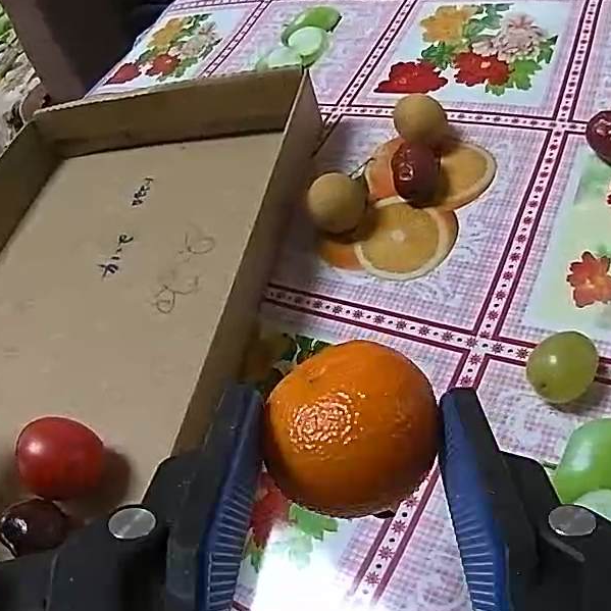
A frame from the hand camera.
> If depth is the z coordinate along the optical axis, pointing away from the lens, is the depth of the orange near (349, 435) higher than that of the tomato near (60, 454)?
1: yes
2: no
2
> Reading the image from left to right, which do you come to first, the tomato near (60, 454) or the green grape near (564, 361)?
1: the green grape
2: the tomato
2
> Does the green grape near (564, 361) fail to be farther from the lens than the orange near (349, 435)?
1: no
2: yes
1
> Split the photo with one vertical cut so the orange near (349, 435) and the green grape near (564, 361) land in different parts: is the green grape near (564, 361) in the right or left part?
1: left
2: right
2
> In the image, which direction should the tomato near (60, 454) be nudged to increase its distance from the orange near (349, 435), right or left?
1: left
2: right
1
